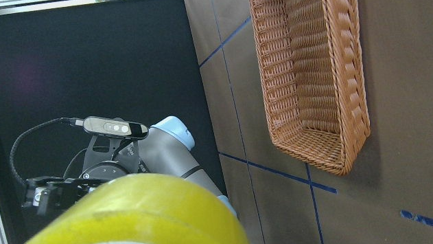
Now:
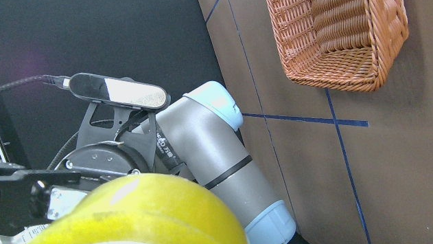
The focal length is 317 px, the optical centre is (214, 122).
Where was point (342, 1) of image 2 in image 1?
[322, 93]
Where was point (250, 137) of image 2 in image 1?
[231, 176]
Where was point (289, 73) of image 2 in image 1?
[274, 140]
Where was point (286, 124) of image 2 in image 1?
[266, 174]
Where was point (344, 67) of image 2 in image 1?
[320, 147]
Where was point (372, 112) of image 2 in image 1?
[340, 183]
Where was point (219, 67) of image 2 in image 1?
[208, 109]
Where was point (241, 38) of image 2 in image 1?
[232, 90]
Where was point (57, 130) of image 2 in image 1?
[46, 154]
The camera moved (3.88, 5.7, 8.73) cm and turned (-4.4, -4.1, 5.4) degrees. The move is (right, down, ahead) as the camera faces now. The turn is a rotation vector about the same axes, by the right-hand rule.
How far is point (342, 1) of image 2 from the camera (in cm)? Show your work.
In image 1: (322, 93)
Lens distortion: small
Corrected for the turn = (322, 93) rotated by (4.4, 4.1, -5.4) degrees = (345, 56)
Shift in y = 56 - 1 = 55 px
Pixels from centre = 56 - 122 = -66 px
Depth = (focal length * move down - pixels from centre * move ahead) / shift = (317 * 5.7 - (-66) * 8.73) / 55 = (1806.9 - (-576.18)) / 55 = 2383.08 / 55 = 43.3 cm
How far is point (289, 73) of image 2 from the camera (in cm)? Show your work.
In image 1: (274, 140)
Lens distortion: small
Corrected for the turn = (274, 140) rotated by (4.4, 4.1, -5.4) degrees = (298, 109)
Shift in y = 109 - 73 = 36 px
Pixels from centre = 109 - 122 = -13 px
Depth = (focal length * move down - pixels from centre * move ahead) / shift = (317 * 5.7 - (-13) * 8.73) / 36 = (1806.9 - (-113.49)) / 36 = 1920.39 / 36 = 53.3 cm
